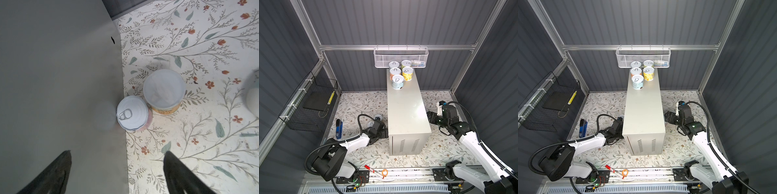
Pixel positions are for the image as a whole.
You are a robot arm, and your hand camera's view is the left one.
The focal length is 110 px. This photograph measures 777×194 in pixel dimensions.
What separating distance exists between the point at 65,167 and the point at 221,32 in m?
0.402

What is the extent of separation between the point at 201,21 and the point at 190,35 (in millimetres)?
46

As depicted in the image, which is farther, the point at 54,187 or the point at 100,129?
the point at 100,129

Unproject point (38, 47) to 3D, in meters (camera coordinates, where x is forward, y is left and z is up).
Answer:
(0.105, 0.097, 0.049)

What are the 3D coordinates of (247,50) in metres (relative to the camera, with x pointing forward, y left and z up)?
(0.269, -0.254, 0.095)

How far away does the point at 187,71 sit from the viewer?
29.8cm

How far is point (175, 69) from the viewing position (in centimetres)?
30.9

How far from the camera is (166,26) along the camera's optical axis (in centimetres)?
35.4

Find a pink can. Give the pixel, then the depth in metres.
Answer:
(133, 114), 0.250 metres

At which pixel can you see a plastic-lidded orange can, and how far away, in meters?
[163, 89], 0.219 meters

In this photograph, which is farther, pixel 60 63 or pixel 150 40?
pixel 150 40

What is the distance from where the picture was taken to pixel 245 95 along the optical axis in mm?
250

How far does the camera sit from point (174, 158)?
0.291 feet

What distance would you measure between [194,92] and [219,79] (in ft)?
0.187

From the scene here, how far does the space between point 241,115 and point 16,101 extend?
352 mm

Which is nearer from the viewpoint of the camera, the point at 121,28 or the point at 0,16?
the point at 0,16

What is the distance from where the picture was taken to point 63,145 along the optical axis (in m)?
0.121

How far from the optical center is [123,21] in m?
0.421

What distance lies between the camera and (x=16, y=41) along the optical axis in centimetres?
8.6
